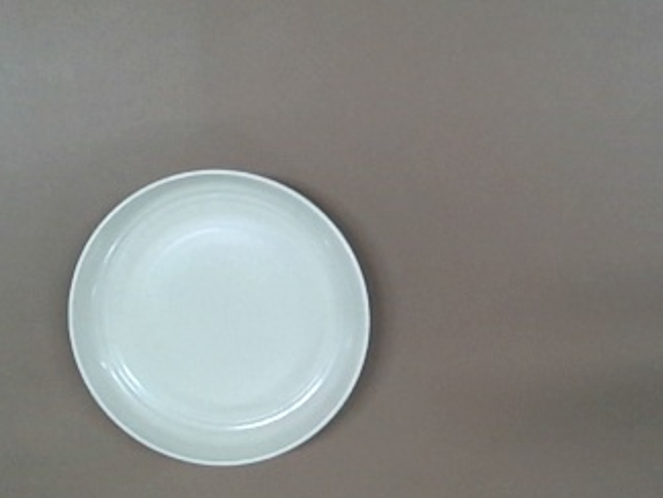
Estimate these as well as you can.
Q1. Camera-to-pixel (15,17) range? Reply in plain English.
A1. I'd estimate 52.5 cm.

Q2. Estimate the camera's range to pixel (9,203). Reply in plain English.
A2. Its depth is about 54.2 cm.

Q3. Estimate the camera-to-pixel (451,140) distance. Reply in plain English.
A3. Estimated at 52.2 cm.

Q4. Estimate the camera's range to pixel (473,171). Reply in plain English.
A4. I'd estimate 52.4 cm.

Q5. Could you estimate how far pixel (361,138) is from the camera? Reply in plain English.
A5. It's roughly 52.4 cm from the lens.

